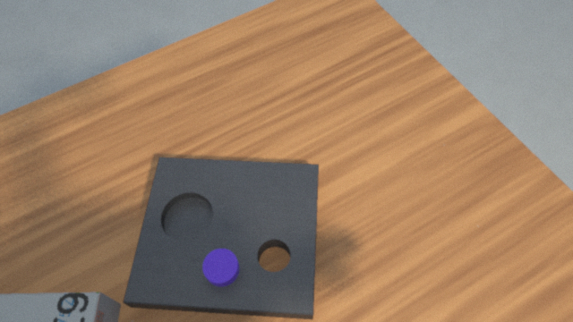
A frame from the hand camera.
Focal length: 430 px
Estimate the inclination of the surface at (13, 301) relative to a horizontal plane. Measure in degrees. 0
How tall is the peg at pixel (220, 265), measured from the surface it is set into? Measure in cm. 0.6
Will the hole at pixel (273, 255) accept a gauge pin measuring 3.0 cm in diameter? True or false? false
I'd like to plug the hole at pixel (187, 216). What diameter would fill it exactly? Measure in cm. 2.6
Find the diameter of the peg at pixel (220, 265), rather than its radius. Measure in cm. 1.6
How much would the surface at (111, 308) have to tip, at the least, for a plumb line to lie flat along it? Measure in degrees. 0
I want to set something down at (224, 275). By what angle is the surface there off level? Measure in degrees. 1
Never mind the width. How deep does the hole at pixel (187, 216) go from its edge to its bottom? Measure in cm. 0.6
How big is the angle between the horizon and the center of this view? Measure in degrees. 60
